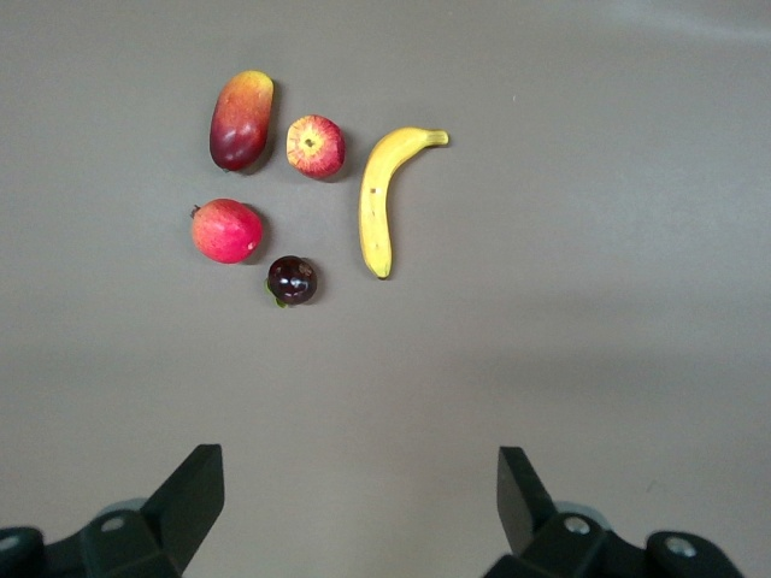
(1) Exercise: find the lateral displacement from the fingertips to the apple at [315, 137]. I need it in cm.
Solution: left 7.4
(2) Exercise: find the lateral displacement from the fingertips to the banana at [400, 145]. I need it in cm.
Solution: right 2.3
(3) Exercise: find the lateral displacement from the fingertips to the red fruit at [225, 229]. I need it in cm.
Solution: left 17.9
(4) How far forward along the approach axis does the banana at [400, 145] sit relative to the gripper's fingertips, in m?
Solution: 0.401
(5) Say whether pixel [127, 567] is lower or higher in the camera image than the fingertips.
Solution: lower
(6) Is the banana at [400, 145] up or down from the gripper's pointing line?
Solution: up
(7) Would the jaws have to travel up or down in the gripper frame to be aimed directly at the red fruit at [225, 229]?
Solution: up
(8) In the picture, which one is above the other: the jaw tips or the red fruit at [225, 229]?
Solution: the red fruit at [225, 229]
